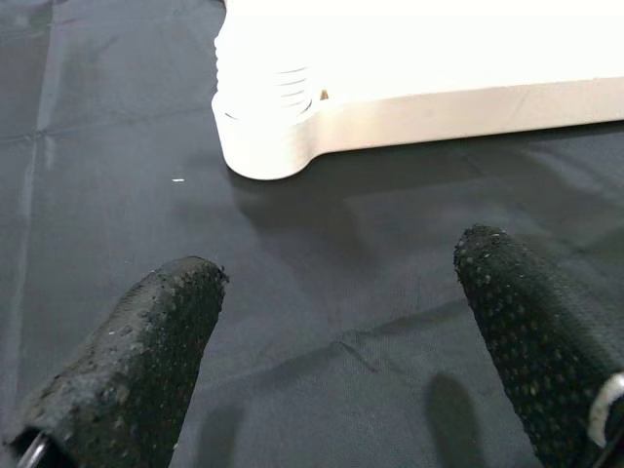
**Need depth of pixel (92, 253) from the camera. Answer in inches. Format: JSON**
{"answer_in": 8.4}

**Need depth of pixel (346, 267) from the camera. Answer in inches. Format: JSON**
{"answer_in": 8.3}

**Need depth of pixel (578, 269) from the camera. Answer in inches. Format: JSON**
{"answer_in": 8.3}

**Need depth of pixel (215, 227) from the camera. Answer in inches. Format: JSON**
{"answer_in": 8.9}

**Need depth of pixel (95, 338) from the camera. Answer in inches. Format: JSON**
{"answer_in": 2.4}

